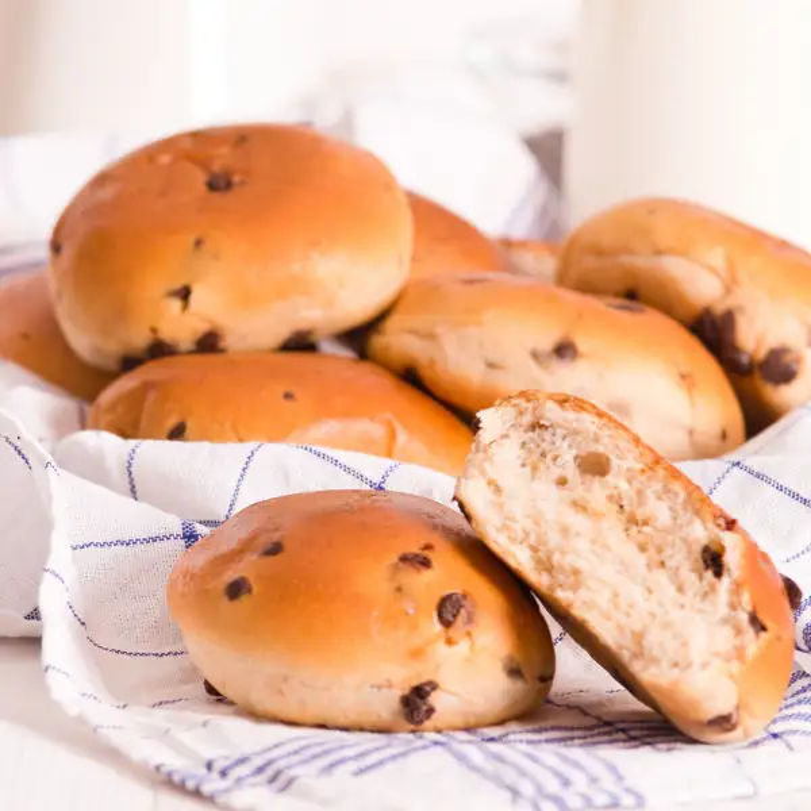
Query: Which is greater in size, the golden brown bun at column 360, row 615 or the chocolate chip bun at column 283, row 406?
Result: the chocolate chip bun
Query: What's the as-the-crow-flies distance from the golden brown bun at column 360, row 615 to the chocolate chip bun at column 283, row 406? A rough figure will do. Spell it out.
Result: sixteen centimetres
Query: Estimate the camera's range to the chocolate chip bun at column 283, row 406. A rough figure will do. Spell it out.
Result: sixty-one centimetres
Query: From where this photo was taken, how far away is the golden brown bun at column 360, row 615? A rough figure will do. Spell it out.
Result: forty-five centimetres
